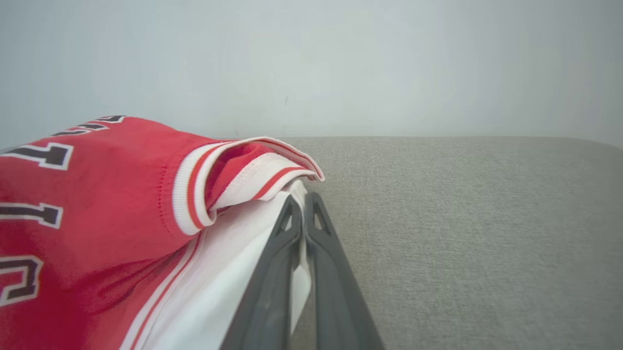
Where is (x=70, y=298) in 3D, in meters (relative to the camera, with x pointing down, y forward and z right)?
(0.057, 0.121, -0.130)

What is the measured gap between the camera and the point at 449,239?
0.548ft

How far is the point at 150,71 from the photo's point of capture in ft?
1.462

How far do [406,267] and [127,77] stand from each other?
59.4 centimetres

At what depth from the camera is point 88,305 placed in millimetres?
125

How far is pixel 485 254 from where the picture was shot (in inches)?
6.12

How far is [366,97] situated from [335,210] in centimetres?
29.8

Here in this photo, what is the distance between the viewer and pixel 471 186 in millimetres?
211

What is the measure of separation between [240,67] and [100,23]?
0.265 metres

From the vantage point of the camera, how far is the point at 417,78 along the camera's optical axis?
38.9cm

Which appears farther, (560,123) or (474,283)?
(560,123)

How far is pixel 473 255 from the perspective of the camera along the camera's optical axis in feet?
0.512

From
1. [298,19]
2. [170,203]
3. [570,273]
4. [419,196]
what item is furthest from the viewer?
[298,19]

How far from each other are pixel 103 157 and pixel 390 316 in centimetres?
17.4

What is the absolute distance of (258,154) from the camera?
0.401 ft

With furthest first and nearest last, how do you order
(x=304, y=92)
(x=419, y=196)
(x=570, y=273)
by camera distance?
(x=304, y=92)
(x=419, y=196)
(x=570, y=273)

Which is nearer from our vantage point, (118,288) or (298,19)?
(118,288)

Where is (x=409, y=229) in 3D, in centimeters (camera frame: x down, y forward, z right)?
(2.6, 17.7, 7.2)

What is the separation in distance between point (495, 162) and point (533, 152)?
58 millimetres

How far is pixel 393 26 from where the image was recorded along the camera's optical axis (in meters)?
0.350

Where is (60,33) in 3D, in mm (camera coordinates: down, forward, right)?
(-308, 421, -482)

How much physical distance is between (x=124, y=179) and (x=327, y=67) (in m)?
0.370

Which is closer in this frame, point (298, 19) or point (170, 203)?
point (170, 203)
